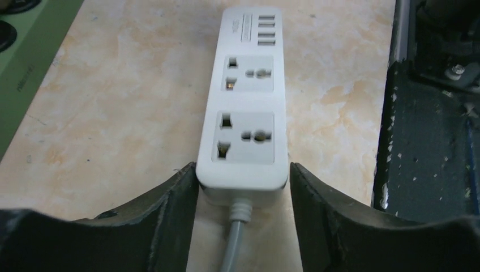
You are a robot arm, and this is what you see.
To move the olive-green power strip at pixel (x=41, y=24) onto the spot of the white power strip at pixel (x=242, y=161) by the shortest path, which way does it go in the image, left or right?

right

To carry the white power strip at pixel (x=242, y=161) over to the olive-green power strip at pixel (x=41, y=24), should the arm head toward the right side of the frame?

no

